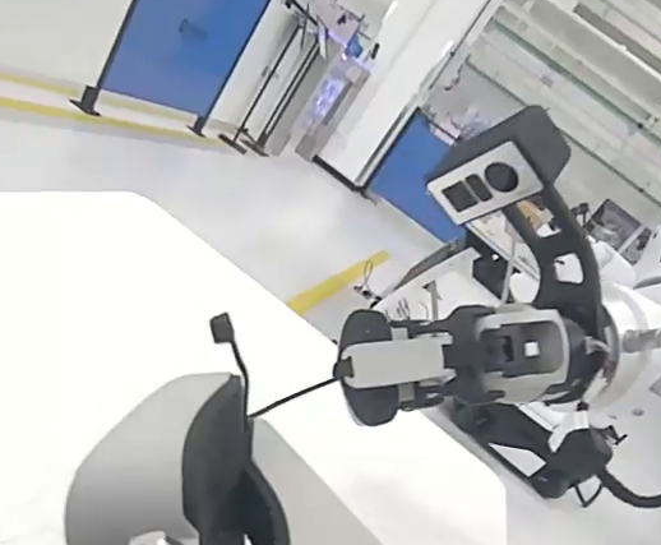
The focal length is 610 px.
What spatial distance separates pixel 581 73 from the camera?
529.8 cm

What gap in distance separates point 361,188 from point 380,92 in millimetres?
755

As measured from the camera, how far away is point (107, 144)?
3.133 metres

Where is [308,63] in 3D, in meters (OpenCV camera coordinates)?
(-0.193, -1.544, 5.090)

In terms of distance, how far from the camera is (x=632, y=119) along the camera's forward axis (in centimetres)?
523.9

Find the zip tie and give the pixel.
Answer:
(223, 329)

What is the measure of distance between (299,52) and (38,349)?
4932mm

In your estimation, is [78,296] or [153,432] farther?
[78,296]

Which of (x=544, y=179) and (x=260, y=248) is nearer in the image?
(x=544, y=179)

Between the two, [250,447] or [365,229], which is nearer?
[250,447]

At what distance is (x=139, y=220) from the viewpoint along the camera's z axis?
71.6 centimetres

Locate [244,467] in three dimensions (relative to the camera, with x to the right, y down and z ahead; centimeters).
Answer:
(-1.5, 3.6, 11.0)

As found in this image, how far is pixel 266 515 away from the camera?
0.100m

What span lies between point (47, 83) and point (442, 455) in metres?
2.968

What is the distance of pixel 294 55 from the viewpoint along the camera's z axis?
5026mm

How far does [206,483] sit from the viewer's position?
4.06 inches

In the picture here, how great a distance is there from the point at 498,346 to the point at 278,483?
8.78 inches

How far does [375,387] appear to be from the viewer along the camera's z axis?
307 millimetres
